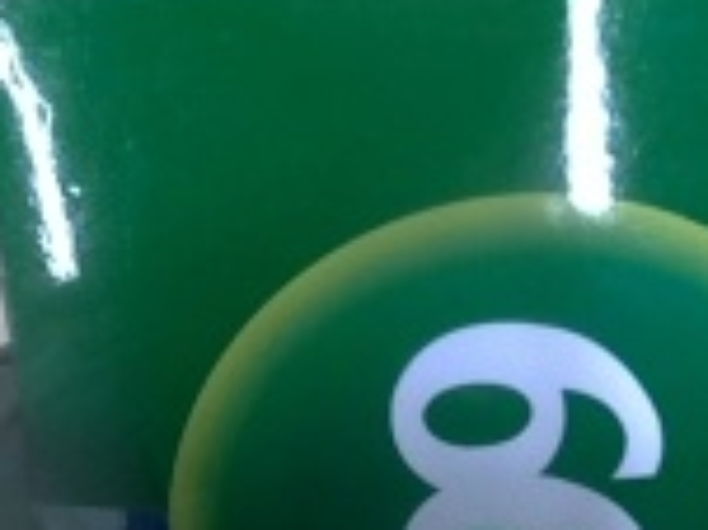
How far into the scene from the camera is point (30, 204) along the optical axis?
76mm

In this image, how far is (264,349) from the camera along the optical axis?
0.247ft

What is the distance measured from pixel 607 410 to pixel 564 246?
1.3 centimetres

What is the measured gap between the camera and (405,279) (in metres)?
0.07

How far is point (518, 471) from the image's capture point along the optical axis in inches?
2.94

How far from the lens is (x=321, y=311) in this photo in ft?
0.24

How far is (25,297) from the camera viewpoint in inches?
3.07

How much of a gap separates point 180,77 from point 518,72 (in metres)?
0.02

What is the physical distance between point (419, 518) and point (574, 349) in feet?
0.06

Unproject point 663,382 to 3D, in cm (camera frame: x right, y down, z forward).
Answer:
(2.3, 0.9, 7.3)

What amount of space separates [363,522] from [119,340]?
0.075ft

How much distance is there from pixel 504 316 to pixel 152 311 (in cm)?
2.6

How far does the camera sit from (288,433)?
7.6cm

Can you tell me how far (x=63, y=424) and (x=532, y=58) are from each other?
1.75 inches

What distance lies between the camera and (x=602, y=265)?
71 mm

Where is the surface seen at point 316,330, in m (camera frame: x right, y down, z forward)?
(-0.003, 0.005, 0.074)

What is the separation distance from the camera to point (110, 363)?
0.08m

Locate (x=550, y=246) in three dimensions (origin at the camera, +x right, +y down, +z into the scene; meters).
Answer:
(0.014, -0.001, 0.072)
